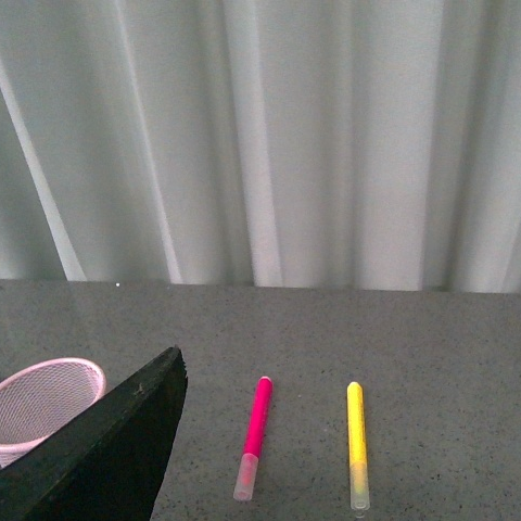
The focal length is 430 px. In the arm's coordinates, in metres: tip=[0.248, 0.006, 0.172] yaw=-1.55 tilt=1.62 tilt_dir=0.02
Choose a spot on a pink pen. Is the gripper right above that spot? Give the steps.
Pink pen: at (253, 435)
Where the gripper would land: below the image
Gap right in the image ≈ -0.079 m
Gap up in the image ≈ 0.211 m
Image right, in the arm's axes = (cos(yaw), sin(yaw)) = (cos(-1.55), sin(-1.55)) = (0.021, -1.000)
Image up, in the arm's axes = (-sin(yaw), cos(yaw)) = (1.000, 0.021)
Move = gap right × image right + gap up × image up = -0.079 × (0.021, -1.000) + 0.211 × (1.000, 0.021) = (0.209, 0.083) m
Goal = tip + move = (0.248, 0.006) + (0.209, 0.083) = (0.457, 0.089) m
Distance to move = √(0.209² + 0.083²) = 0.225 m
Lined up (within 0.02 m)? 0.225 ≥ 0.02, so no
